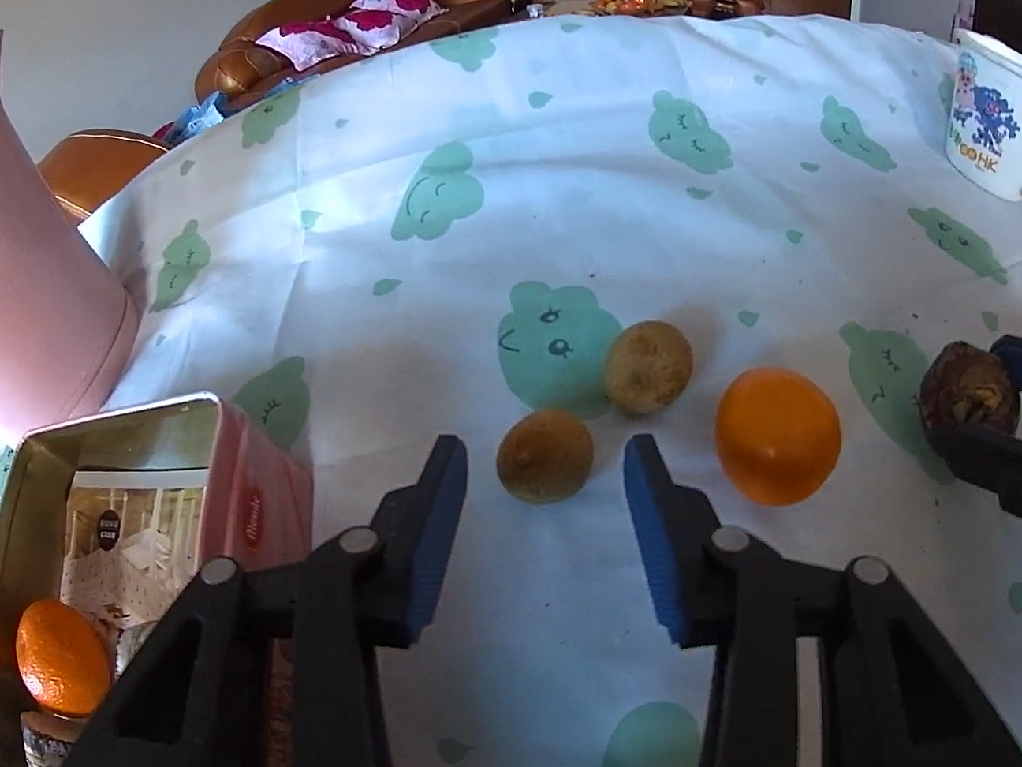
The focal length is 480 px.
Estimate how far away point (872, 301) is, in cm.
16.2
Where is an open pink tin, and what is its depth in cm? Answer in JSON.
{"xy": [243, 466], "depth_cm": 10.7}
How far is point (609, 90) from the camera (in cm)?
25.9
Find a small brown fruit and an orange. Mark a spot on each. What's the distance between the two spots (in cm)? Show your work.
Small brown fruit: at (544, 454), depth ≈ 12.1 cm
Orange: at (779, 435), depth ≈ 10.7 cm
Gap in the image plane ≈ 5.8 cm
Depth gap = 12.1 - 10.7 = 1.4 cm
Distance = sqrt(gap in the image plane^2 + depth gap^2) = sqrt(5.8^2 + 1.4^2) = 6.0 cm
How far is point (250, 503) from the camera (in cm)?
10.5
